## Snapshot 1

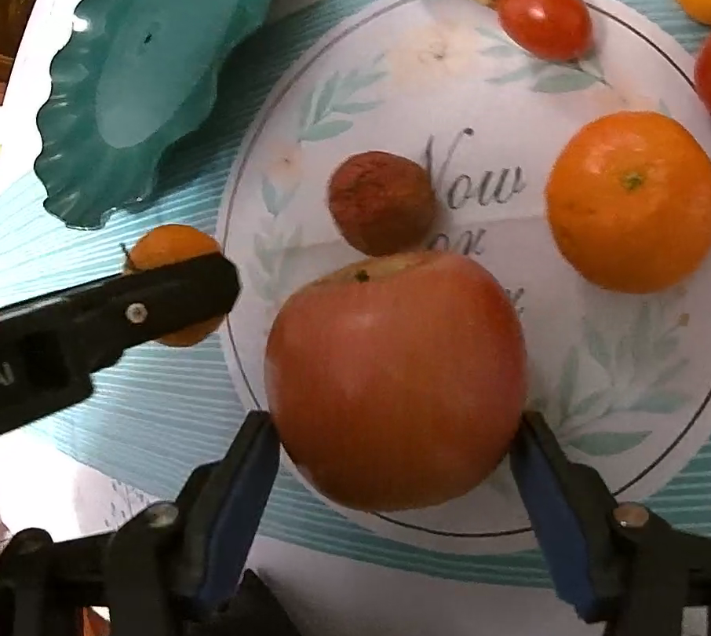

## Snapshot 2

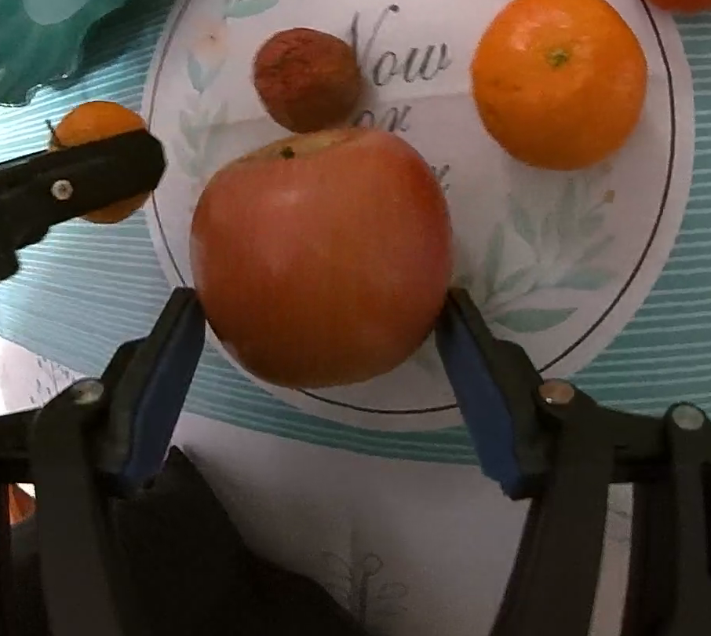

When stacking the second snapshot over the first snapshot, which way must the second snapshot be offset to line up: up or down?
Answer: down
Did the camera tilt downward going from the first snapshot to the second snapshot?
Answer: yes
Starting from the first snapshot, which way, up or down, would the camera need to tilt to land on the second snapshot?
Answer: down
